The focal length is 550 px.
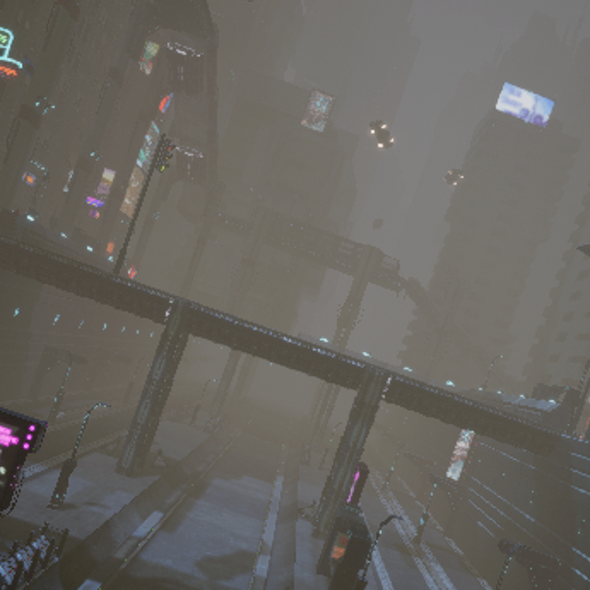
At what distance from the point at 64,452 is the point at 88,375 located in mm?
25568

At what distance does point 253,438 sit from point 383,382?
39596 mm

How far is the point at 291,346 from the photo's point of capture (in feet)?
116

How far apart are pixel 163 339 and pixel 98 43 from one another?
44.4 meters

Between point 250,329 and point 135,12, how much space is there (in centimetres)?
3805

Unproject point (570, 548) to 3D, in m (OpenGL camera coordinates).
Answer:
(15.71, -14.45, -28.38)

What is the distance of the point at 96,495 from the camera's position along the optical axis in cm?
3016

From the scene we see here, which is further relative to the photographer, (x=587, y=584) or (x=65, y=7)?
(x=65, y=7)

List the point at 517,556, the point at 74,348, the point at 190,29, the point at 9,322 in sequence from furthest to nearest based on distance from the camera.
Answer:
the point at 190,29
the point at 74,348
the point at 9,322
the point at 517,556

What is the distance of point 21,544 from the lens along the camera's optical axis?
2004 centimetres

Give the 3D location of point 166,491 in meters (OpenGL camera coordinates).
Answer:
(-8.85, -13.87, -37.20)

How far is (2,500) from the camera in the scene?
59.5ft

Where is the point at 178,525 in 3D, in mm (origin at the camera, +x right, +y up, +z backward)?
(-7025, -14184, -32168)

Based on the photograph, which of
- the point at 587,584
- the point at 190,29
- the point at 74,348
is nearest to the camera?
the point at 587,584

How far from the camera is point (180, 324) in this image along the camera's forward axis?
119 feet

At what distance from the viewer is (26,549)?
19.5 m

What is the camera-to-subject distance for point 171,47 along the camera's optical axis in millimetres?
61942

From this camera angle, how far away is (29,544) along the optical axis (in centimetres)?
2062

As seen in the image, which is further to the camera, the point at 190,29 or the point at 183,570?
the point at 190,29

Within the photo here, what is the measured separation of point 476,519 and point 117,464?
2868 cm

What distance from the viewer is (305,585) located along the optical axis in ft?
86.3

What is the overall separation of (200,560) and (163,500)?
8.21 metres

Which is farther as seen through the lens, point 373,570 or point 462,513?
point 462,513
